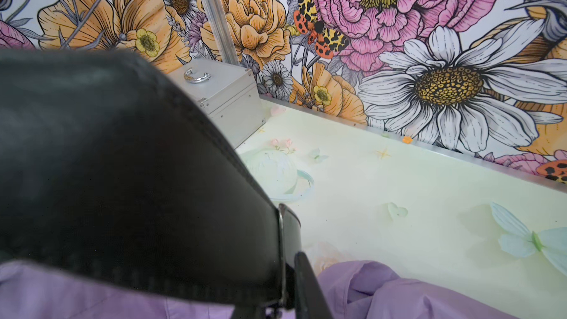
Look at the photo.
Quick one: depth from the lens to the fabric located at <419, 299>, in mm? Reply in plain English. The depth of the fabric located at <419, 299> is 250 millimeters.
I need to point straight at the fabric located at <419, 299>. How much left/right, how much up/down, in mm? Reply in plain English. The alignment correction needed for the fabric located at <419, 299> in the end effector's frame is 163 millimeters to the right and 179 millimeters down.
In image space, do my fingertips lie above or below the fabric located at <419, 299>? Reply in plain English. The fingertips appear above the fabric located at <419, 299> in the photo.
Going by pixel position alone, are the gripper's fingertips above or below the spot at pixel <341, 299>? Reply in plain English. The gripper's fingertips appear above the spot at pixel <341, 299> in the picture.
